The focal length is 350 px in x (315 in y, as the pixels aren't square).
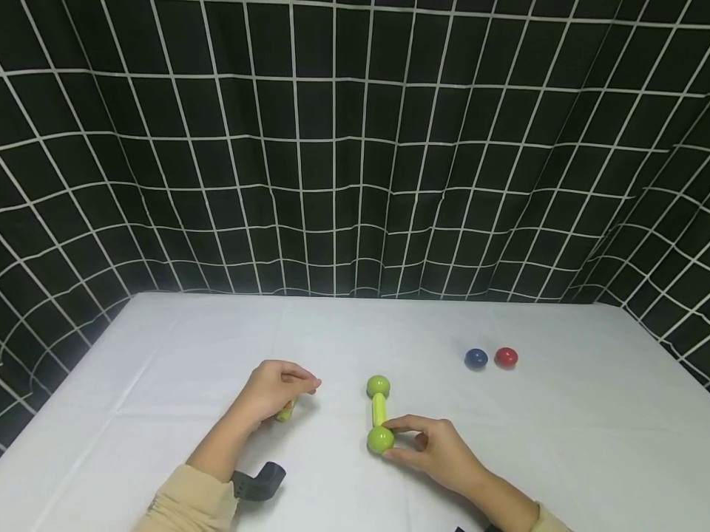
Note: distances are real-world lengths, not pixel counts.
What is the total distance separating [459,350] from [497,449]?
185 mm

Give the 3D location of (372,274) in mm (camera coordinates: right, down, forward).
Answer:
(34, 18, 698)

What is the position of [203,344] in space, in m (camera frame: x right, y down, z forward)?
(-0.251, 0.145, 0.584)

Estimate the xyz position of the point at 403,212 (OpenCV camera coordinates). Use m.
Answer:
(0.083, -0.101, 0.592)

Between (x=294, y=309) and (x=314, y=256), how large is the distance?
0.12 metres

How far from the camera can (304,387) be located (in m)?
0.46

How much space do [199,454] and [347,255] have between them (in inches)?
16.05

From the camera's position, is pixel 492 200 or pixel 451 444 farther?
pixel 492 200

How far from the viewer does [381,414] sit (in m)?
0.48

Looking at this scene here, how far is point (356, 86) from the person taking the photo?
0.48 m

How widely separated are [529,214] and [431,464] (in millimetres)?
475

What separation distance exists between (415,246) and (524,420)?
1.137 feet

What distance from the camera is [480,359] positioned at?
565 millimetres

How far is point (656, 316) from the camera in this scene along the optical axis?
2.183 ft

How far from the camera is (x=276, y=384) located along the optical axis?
42.2cm

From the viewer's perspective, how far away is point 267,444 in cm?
45.2

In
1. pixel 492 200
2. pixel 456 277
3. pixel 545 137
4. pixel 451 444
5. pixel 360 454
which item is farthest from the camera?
pixel 456 277

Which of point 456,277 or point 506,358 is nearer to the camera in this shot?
point 506,358

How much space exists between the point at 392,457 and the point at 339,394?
124mm

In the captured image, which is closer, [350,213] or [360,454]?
[360,454]

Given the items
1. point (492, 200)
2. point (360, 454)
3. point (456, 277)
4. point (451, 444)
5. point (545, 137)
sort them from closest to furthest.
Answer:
point (451, 444), point (360, 454), point (545, 137), point (492, 200), point (456, 277)

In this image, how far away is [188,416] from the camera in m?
0.49

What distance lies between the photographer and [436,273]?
69.7 centimetres
